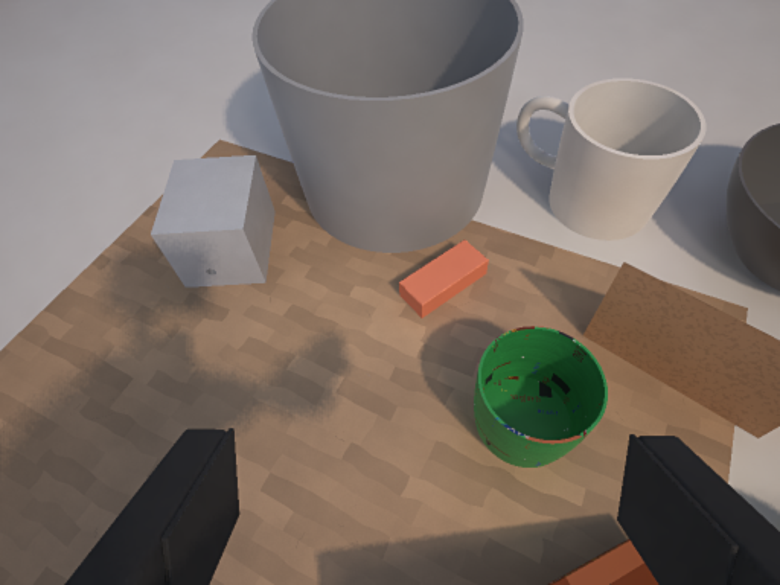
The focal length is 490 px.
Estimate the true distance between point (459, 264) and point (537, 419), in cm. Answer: 11.9
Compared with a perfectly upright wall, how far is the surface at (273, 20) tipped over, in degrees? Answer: 3
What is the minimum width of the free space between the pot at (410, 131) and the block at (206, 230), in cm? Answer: 2.4
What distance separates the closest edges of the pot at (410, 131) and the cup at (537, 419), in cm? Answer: 11.3
